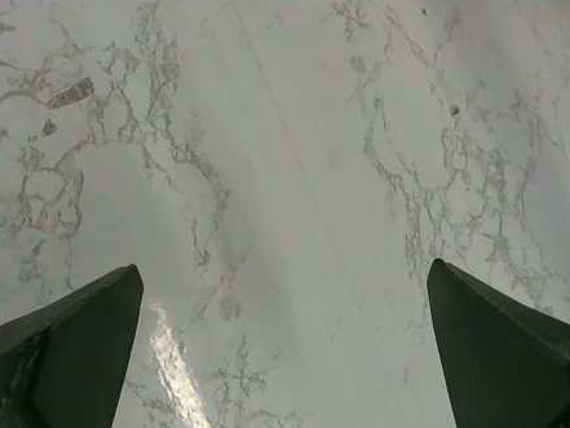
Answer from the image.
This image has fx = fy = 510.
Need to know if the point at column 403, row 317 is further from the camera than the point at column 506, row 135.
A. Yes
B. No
B. No
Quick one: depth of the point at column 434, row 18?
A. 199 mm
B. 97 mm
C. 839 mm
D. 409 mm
D. 409 mm
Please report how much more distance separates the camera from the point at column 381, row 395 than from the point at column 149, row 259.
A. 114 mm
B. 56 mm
B. 56 mm
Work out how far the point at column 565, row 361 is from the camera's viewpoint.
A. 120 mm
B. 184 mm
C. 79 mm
C. 79 mm
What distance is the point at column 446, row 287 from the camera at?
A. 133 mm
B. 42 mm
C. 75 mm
A. 133 mm
